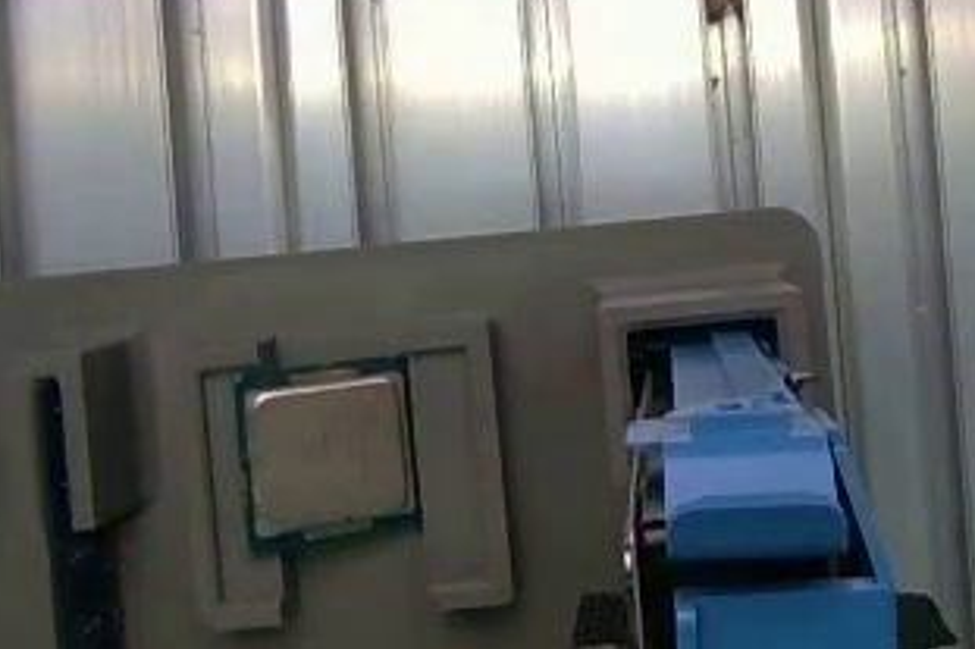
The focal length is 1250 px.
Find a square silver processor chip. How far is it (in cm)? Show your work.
Pixel: (324, 437)
Edge pixels: (250, 462), (409, 449)
Apparent size = sqrt((409 - 250)^2 + (462 - 449)^2) = 160 px
Actual size: about 3.2 cm
Depth = focal length * actual size / apparent size = 1250 * 3.2 / 160 = 25.0 cm
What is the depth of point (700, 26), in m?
0.28
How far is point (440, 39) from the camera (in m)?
0.28
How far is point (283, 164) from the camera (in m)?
0.28
